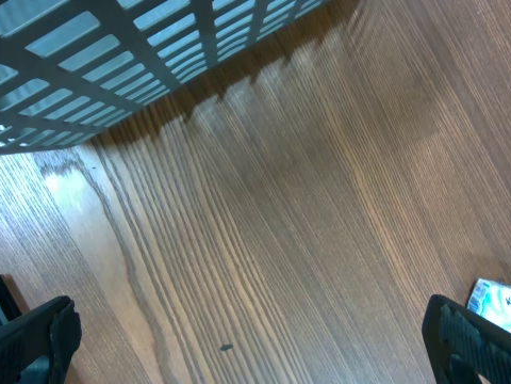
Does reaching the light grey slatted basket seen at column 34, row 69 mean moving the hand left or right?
Left
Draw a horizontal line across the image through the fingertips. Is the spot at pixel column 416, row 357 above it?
No
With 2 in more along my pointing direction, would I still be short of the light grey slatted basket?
Yes
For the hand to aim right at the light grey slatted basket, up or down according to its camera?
Up
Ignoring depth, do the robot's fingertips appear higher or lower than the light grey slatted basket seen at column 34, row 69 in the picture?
Lower
